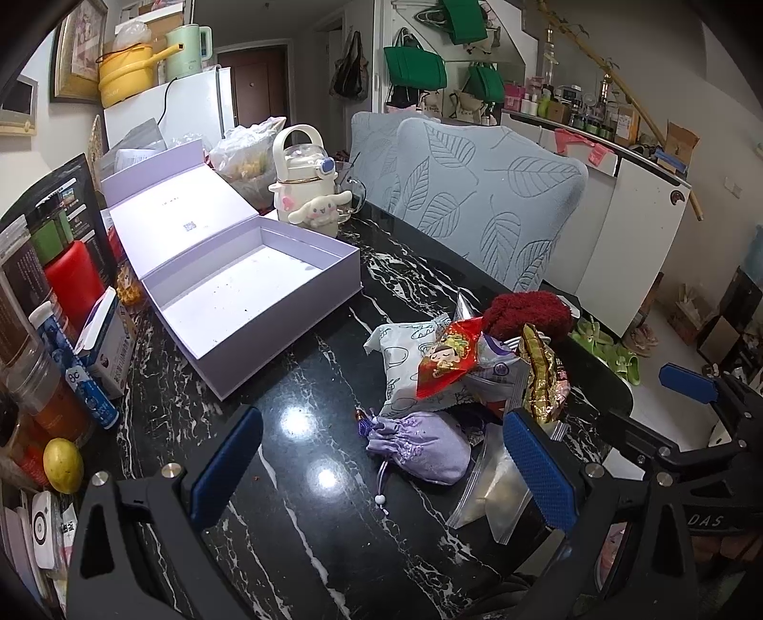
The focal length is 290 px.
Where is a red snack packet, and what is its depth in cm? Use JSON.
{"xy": [451, 358], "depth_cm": 19.6}
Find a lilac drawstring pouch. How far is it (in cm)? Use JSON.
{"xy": [425, 444], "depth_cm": 19.0}
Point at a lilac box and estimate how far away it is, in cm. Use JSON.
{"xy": [237, 283], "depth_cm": 38.1}
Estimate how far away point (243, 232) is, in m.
0.418
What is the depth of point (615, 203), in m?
1.002
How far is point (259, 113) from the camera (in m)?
2.812
